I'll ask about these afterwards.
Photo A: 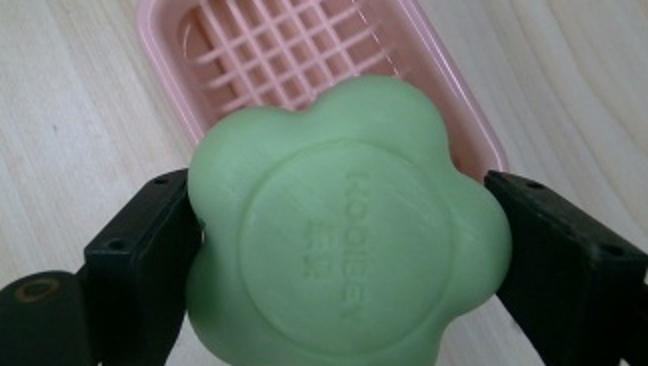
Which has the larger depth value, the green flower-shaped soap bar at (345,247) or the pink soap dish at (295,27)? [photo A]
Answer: The pink soap dish
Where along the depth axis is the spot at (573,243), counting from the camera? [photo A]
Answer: 0.070 m
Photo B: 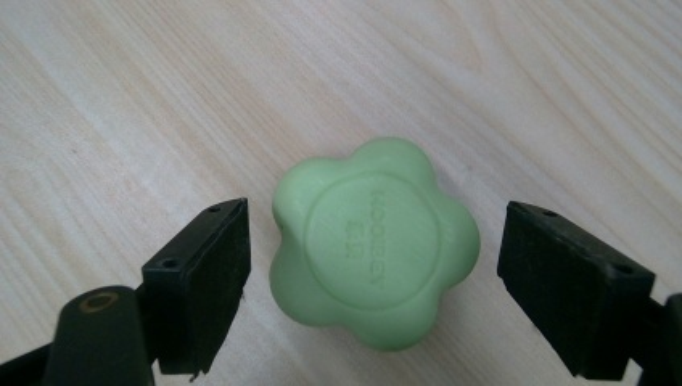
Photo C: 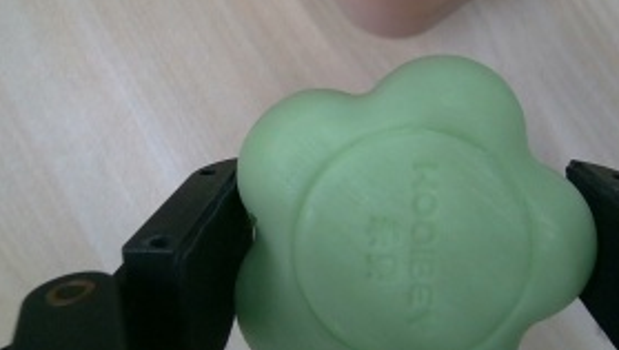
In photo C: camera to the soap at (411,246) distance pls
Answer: 0.067 m
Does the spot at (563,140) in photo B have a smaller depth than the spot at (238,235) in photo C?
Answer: No
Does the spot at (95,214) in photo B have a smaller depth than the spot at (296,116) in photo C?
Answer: No
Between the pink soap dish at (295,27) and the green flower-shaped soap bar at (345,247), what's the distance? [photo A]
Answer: 0.111 m
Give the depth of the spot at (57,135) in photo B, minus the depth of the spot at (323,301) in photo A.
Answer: 0.070 m
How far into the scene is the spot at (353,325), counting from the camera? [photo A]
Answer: 0.070 m
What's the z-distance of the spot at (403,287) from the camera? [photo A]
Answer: 0.069 m
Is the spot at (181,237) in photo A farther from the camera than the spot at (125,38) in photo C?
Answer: No
